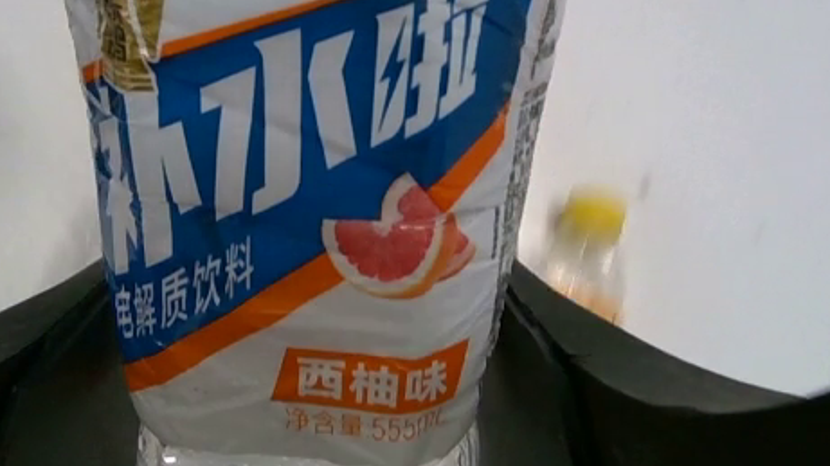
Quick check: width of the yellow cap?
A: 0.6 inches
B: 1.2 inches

B

